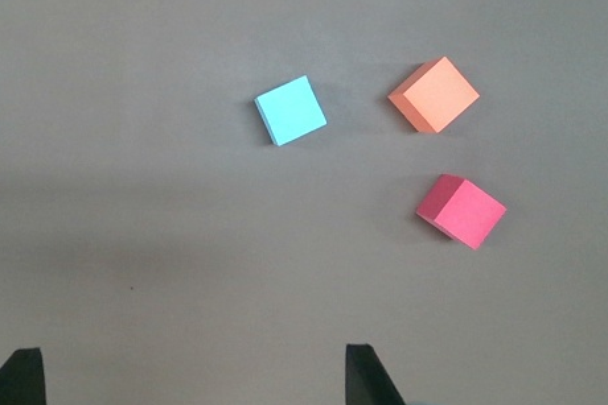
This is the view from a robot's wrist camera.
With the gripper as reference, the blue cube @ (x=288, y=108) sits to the right.
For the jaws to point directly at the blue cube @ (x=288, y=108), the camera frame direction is up.
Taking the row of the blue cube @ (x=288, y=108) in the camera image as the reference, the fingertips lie below it.
